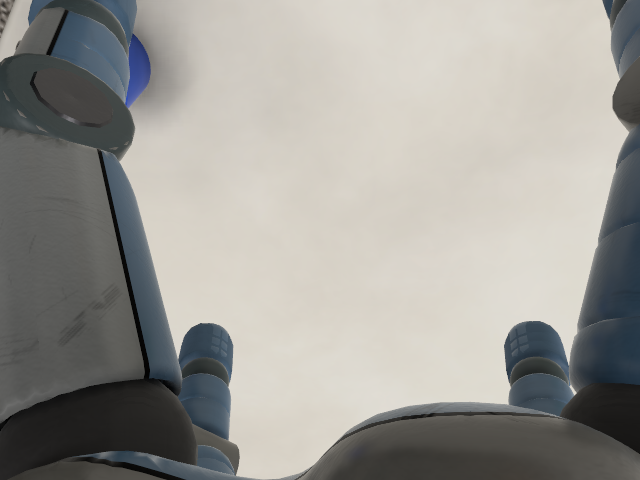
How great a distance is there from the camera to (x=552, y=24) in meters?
0.328

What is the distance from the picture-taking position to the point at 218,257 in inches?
18.54

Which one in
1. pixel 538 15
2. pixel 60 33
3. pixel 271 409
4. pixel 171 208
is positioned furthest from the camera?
pixel 271 409

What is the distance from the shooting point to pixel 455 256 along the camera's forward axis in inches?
18.16

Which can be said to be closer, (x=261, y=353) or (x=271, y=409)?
(x=261, y=353)

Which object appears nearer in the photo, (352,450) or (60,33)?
(352,450)

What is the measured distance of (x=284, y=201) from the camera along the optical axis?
1.400 feet

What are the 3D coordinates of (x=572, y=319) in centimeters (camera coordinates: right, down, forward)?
(27.5, 8.7, 51.2)

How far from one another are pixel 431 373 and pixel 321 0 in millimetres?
439

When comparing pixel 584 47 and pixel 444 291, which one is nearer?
pixel 584 47

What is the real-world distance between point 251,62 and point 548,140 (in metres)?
0.244

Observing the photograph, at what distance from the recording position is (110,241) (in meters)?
0.062

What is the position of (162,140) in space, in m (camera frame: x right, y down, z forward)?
(-0.131, -0.083, 0.392)

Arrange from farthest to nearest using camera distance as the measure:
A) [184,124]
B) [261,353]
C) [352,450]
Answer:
[261,353] → [184,124] → [352,450]

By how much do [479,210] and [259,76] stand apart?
0.225m

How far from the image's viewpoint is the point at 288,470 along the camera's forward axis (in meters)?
0.747

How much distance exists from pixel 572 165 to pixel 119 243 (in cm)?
41.4

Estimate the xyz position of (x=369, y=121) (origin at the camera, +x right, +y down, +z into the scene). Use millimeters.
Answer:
(40, -95, 376)

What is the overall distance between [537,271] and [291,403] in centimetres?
35.4

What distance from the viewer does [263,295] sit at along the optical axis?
0.503 meters

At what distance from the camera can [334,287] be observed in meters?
0.492

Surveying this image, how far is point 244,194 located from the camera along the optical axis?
423 mm
